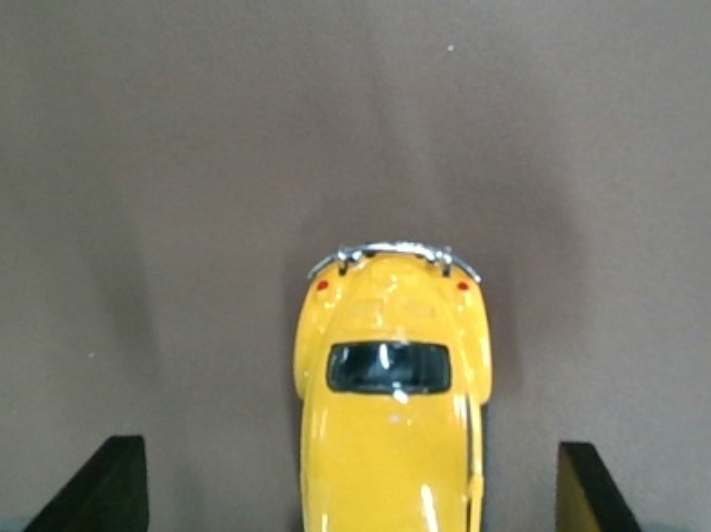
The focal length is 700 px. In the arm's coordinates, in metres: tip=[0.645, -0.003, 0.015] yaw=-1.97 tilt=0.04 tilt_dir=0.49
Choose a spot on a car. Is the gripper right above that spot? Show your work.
Car: at (391, 464)
Where the gripper would land: (358, 456)
Error right in the picture ~ 0.008 m
Error up in the picture ~ 0.006 m
Picture right, in the arm's axes = (cos(yaw), sin(yaw)) = (cos(-1.97), sin(-1.97)) = (-0.389, -0.921)
Picture up, in the arm's axes = (-sin(yaw), cos(yaw)) = (0.921, -0.389)
Move = error right * picture right + error up * picture up = 0.008 * (-0.389, -0.921) + 0.006 * (0.921, -0.389) = (0.002, -0.010) m
New position = tip + move = (0.645, -0.003) + (0.002, -0.010) = (0.647, -0.013) m
Distance to move = sqrt(0.002**2 + (-0.010)**2) = 0.010 m
Lined up (within 0.02 m)? 0.010 < 0.02, so yes
